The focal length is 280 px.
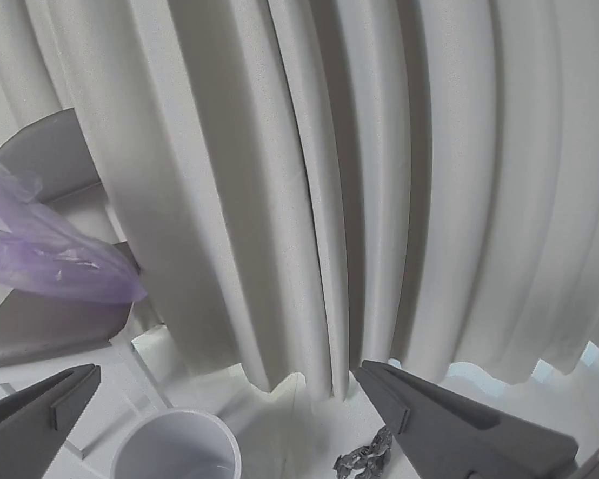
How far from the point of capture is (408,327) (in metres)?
0.622

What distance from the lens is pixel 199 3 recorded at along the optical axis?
0.303 meters

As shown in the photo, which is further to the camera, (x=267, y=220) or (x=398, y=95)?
(x=267, y=220)

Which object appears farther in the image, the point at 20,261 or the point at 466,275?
the point at 466,275

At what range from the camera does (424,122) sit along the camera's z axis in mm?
416

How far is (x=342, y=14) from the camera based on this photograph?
32.1 centimetres

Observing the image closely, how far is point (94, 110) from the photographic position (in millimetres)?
371

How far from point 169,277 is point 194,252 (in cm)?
8.3

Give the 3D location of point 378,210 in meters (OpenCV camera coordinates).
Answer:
(0.117, -0.042, 0.414)

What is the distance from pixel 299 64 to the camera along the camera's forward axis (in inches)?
12.03

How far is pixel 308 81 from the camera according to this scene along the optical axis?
0.318 m

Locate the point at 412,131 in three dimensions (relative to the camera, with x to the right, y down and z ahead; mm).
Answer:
(185, -166, 425)

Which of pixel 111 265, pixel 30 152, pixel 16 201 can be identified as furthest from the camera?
pixel 30 152

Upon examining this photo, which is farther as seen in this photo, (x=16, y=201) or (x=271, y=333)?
(x=271, y=333)

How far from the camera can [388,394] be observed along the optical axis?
8.1 cm

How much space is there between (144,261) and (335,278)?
1.283 ft

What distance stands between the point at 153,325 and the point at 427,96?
102.7 cm

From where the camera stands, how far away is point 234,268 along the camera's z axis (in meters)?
0.490

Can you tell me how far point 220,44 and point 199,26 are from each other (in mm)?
41

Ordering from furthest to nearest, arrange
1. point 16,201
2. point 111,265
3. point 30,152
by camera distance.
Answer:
1. point 30,152
2. point 111,265
3. point 16,201

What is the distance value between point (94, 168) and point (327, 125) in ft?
1.805

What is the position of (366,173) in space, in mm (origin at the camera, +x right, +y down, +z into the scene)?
(103, -98, 424)

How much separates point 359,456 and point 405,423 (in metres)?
0.534
